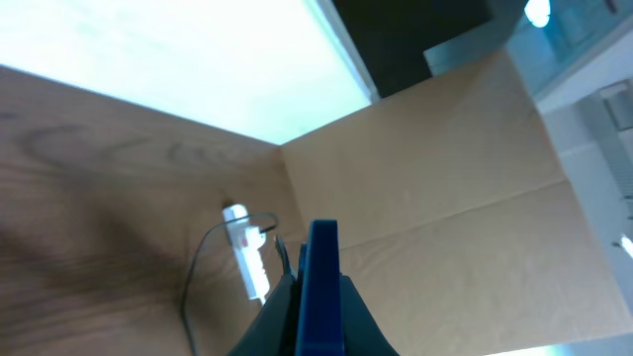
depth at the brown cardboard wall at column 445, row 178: 0.953 metres
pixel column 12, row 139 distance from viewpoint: 0.375 metres
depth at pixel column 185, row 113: 0.682 metres
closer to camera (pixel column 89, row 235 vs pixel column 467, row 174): pixel column 89, row 235
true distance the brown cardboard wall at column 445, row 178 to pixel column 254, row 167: 0.562 metres
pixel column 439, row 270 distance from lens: 0.952 metres
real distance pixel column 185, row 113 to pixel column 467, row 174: 0.770 metres
